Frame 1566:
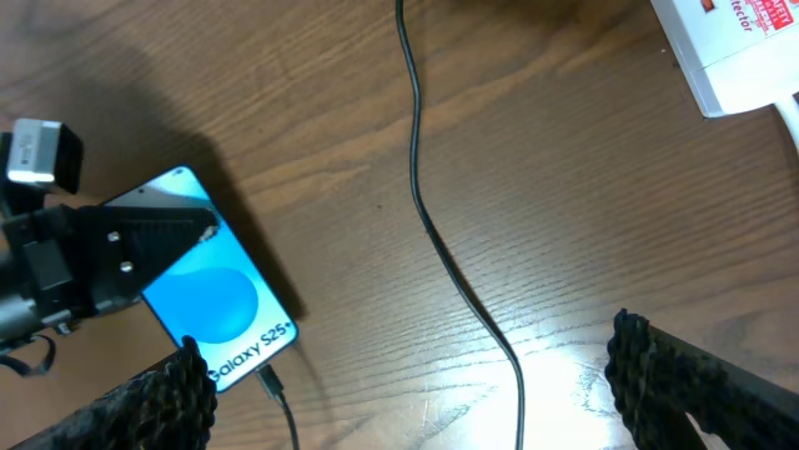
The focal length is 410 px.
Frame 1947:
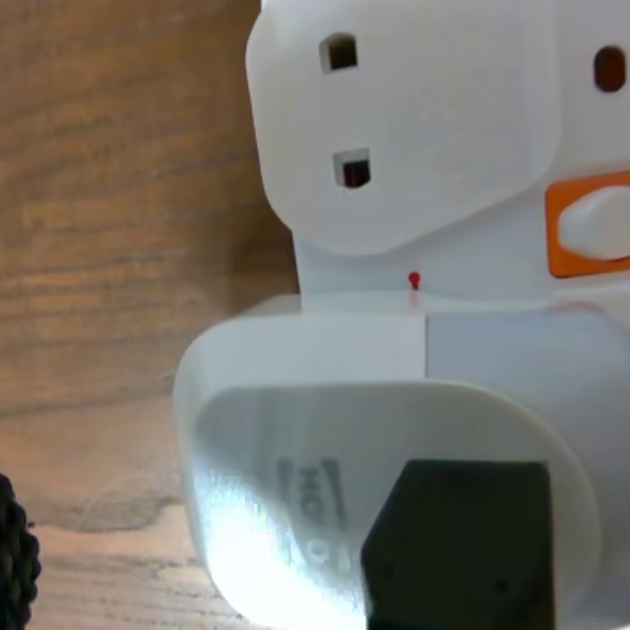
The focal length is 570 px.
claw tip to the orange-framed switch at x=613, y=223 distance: 7.1cm
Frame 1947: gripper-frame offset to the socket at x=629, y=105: right by 5.1cm / up by 6.4cm / forward by 1.8cm
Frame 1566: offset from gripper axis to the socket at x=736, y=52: right by 17.4cm / up by 6.6cm
